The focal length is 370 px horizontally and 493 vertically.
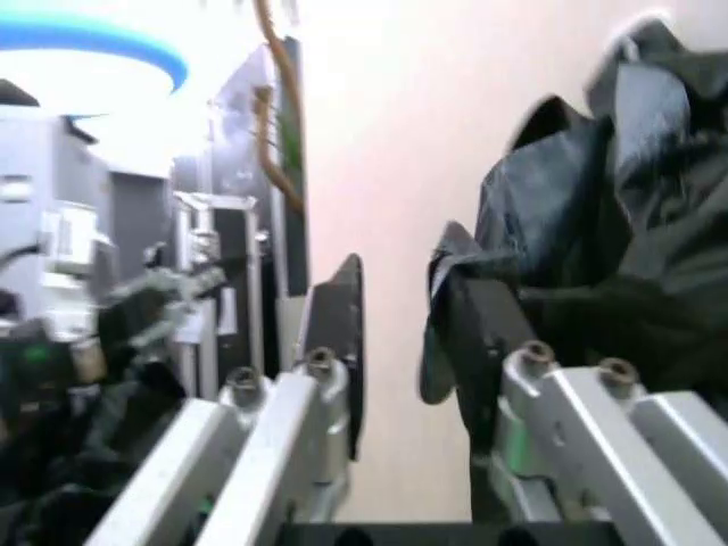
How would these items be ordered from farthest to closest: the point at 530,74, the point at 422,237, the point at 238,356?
the point at 238,356 > the point at 422,237 > the point at 530,74

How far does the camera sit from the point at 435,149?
0.556 metres

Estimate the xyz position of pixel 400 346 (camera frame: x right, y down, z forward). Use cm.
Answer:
(7.0, 8.7, 61.2)

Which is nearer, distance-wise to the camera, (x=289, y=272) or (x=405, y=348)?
(x=405, y=348)

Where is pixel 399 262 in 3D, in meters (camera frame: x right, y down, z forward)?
(0.068, -0.017, 0.611)

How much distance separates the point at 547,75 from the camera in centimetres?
43.1

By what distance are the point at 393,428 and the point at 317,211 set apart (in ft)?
1.206

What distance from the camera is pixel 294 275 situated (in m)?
1.448

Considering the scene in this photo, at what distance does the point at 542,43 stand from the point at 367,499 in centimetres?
59.9

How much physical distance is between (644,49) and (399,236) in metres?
0.356

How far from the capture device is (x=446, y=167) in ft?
1.774

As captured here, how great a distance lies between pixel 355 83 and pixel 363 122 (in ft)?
0.205

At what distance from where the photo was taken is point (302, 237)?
4.800ft

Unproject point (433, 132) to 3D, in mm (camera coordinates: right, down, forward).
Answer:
(114, -161, 556)

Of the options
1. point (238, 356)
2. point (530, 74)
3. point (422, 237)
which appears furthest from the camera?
point (238, 356)

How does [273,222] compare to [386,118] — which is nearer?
[386,118]

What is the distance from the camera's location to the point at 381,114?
639mm

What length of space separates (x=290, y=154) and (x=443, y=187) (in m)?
0.903

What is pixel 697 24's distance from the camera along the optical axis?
1.092ft

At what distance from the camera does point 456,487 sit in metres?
0.529

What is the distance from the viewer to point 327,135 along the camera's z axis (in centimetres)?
75.8

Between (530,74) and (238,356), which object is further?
(238,356)

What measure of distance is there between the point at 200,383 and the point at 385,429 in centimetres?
70.2
